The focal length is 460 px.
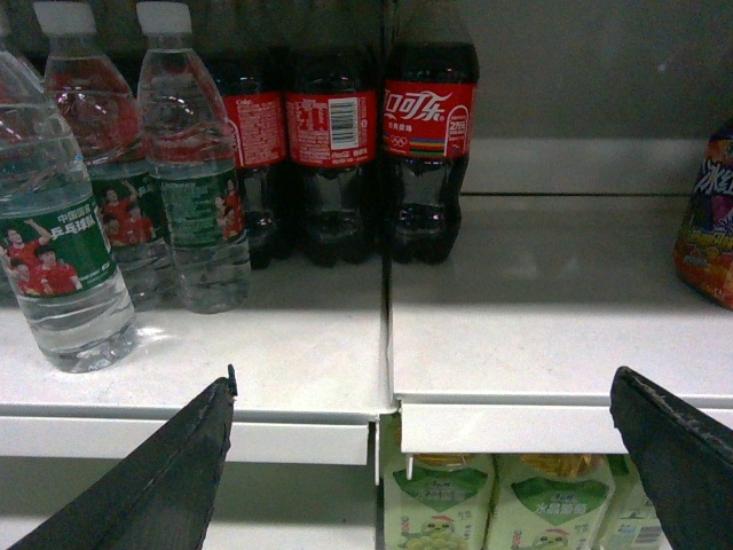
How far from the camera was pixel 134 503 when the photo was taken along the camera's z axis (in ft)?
0.22

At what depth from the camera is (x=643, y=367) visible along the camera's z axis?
1.034 feet

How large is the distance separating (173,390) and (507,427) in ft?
0.72

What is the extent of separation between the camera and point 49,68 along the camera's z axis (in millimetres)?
303

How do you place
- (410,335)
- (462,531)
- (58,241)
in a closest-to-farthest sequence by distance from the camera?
1. (58,241)
2. (410,335)
3. (462,531)

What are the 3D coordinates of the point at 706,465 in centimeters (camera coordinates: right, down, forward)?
(5.4, 3.0, 7.5)

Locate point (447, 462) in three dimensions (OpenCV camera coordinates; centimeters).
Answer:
(6.0, 15.1, 38.9)

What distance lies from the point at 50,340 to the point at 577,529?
44.9 centimetres

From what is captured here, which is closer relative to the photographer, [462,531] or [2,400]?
[2,400]

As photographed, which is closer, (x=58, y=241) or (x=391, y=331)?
(x=58, y=241)

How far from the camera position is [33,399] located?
297 millimetres

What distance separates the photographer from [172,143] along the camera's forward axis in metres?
0.31

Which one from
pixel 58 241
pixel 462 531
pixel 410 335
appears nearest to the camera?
pixel 58 241

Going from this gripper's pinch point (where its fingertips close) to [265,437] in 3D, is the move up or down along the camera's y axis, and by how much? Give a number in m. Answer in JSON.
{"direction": "down", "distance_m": 0.074}

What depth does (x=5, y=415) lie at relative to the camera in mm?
297

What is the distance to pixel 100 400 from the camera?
297 mm

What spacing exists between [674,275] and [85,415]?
0.49 metres

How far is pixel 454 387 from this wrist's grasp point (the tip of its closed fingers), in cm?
20.2

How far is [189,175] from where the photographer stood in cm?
32.4

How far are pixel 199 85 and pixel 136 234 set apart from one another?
125 mm

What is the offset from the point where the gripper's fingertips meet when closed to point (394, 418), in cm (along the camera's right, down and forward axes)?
(0.3, 6.3, 19.2)

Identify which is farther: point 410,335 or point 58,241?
point 410,335

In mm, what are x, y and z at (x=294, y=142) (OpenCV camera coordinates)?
(-70, -122, 394)

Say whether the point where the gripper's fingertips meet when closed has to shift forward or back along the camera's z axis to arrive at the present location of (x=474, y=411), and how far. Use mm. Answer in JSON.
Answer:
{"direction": "forward", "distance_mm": 185}

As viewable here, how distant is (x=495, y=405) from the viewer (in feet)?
0.96

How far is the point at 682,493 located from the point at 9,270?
337 millimetres

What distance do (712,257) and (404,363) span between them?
274 millimetres
